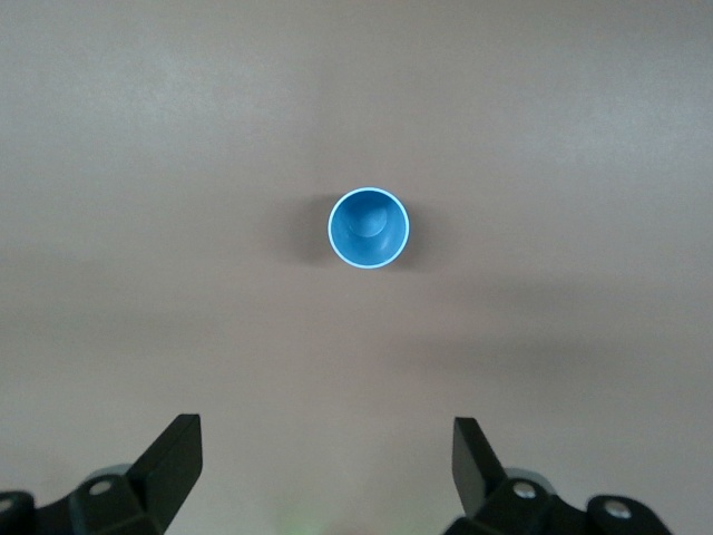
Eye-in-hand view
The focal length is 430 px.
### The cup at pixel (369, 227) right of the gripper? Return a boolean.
True

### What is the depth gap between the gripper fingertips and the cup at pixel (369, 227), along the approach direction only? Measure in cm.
36.3

